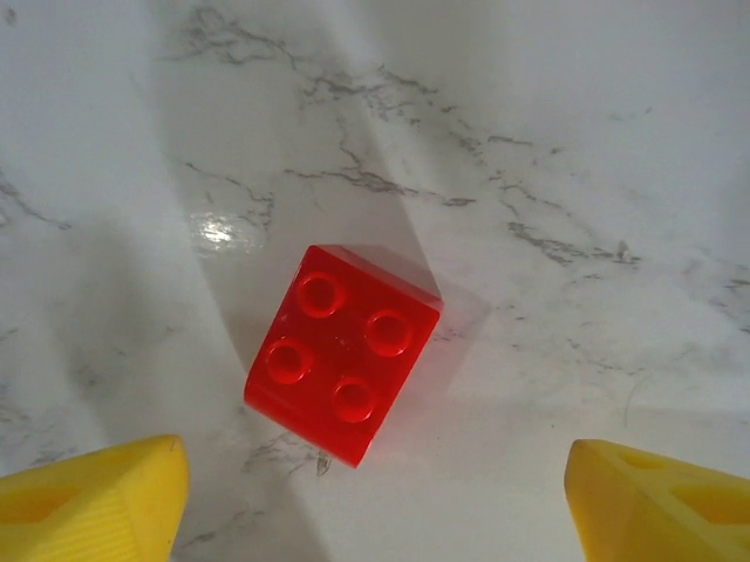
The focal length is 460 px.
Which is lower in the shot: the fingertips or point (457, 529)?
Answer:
Point (457, 529).
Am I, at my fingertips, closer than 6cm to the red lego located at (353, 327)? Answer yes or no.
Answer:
Yes.
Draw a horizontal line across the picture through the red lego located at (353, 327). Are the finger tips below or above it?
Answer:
Below.
